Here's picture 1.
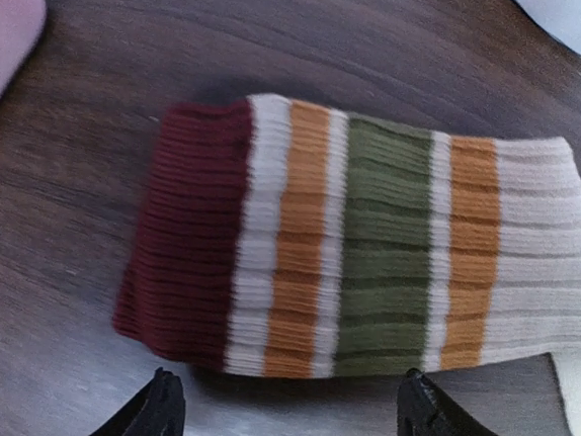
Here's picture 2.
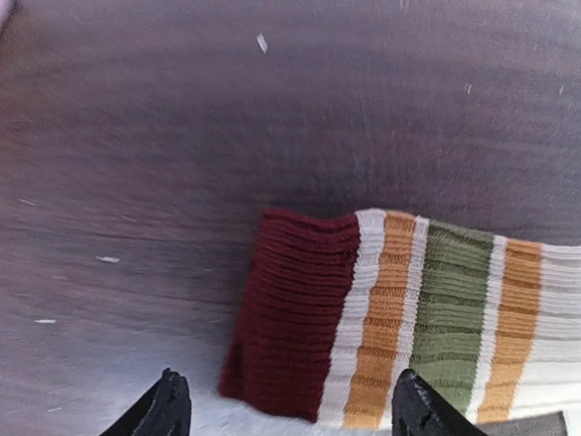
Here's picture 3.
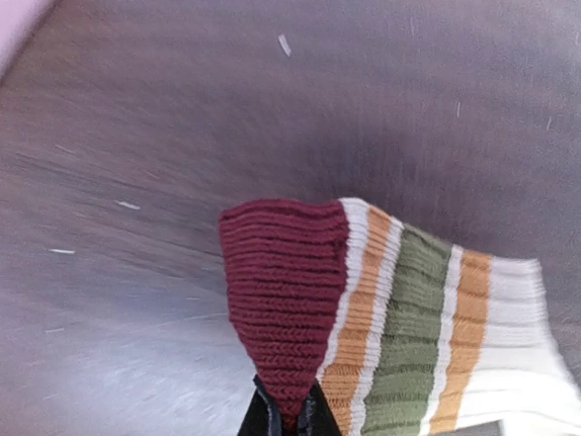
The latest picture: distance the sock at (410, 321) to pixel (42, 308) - 201 millimeters
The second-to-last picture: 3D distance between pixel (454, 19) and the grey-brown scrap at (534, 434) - 217 millimeters
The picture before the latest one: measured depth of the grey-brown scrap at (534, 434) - 121 millimeters
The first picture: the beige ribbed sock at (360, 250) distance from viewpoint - 102 millimeters
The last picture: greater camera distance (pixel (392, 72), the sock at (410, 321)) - pixel (392, 72)
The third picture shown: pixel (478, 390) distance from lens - 148 millimeters
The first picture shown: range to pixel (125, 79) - 107 millimeters
